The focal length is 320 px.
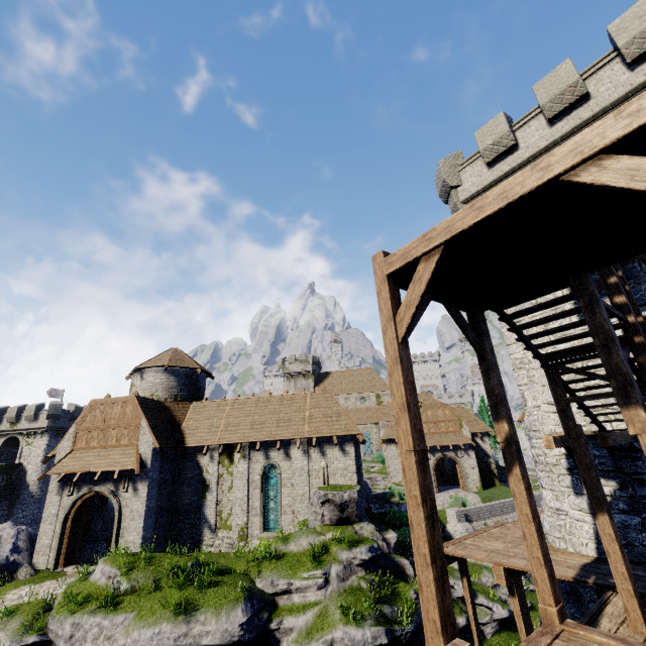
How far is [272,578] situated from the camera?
43.0ft

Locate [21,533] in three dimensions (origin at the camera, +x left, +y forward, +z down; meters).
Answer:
(17.69, 18.97, 12.36)

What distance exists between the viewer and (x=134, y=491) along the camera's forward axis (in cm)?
1848

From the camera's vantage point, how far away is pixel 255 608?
11.9m

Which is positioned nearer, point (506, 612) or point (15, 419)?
point (506, 612)

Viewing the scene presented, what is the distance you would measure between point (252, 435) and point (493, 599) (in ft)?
51.8

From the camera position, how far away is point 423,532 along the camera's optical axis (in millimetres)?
4109

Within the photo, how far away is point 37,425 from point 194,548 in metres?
33.8

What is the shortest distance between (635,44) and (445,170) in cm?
715

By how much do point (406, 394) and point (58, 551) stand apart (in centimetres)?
2348

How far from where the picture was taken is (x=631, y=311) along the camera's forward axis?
690 cm

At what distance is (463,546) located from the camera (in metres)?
11.3

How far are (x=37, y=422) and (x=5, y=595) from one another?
31483 millimetres

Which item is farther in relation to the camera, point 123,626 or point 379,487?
point 379,487

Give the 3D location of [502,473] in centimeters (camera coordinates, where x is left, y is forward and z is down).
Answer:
(-2375, 4281, 2000)

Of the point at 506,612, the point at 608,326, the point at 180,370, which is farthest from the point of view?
the point at 180,370

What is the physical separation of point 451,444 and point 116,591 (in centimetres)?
3277

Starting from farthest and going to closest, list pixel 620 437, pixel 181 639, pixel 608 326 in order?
pixel 181 639 → pixel 620 437 → pixel 608 326

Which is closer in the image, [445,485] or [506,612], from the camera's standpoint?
[506,612]

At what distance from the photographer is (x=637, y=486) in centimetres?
959

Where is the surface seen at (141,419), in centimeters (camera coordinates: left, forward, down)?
(1121, 1998, 596)

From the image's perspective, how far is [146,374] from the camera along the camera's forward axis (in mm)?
24656

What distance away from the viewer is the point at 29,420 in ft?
130
